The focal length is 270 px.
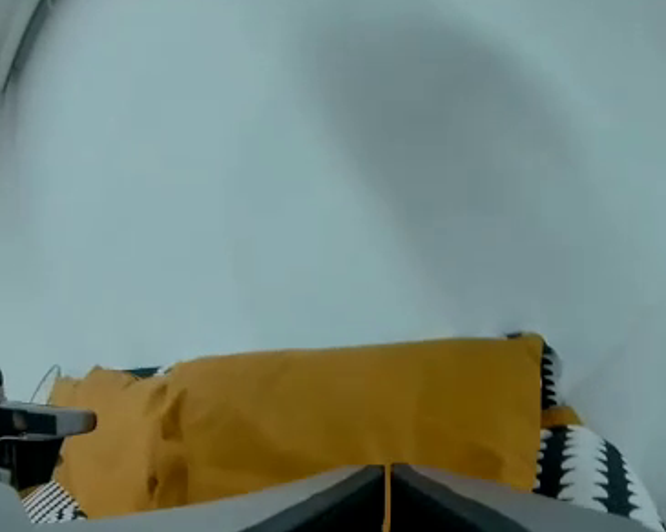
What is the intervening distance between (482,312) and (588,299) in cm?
14.0

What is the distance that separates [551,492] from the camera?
0.14m

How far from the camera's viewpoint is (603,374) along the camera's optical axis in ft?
0.78

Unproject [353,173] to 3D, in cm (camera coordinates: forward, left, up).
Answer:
(37.3, -2.4, 12.4)

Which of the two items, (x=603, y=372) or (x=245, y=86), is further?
(x=245, y=86)

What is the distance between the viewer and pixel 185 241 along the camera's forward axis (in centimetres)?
53.8

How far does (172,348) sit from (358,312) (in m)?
0.49

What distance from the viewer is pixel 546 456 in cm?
18.0

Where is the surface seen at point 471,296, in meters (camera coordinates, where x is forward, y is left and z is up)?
(0.318, -0.174, -0.034)

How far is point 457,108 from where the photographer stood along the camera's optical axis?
0.30m

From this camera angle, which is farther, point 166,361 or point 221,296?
point 166,361

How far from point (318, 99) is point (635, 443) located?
710 mm

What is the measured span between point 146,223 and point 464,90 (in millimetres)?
645

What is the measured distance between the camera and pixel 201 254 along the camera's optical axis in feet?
1.71

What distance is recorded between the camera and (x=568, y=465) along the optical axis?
0.15 metres

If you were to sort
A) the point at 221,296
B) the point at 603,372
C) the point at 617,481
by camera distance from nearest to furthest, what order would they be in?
the point at 617,481 < the point at 603,372 < the point at 221,296

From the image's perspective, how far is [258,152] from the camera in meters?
0.44

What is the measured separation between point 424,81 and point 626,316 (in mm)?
398

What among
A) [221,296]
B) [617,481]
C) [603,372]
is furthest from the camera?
[221,296]

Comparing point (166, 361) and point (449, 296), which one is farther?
point (166, 361)

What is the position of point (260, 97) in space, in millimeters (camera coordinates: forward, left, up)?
(426, 121, 266)

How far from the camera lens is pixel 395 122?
341 millimetres

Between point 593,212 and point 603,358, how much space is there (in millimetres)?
194
